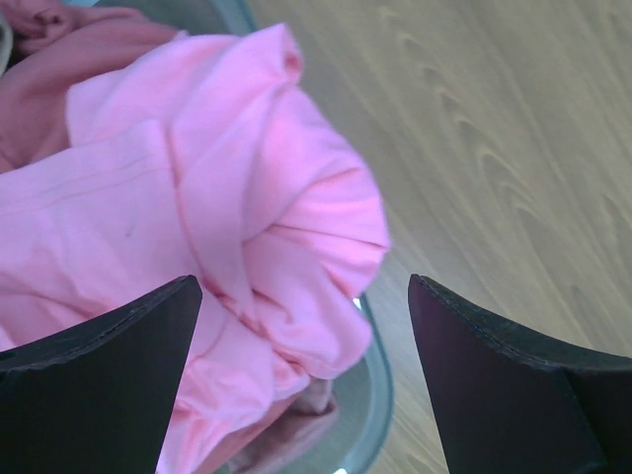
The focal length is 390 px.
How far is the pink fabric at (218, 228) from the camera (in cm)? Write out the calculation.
Real size ≈ 17.9 cm
Edge pixels: (18, 344), (352, 152)
Size in pixels = √((352 − 18)² + (344 − 152)²) = 385 px
Distance = focal length × real size / size in pixels = 390 × 17.9 / 385 = 18.1 cm
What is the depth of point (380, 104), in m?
0.297
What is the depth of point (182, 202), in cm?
17.3
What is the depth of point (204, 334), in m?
0.187
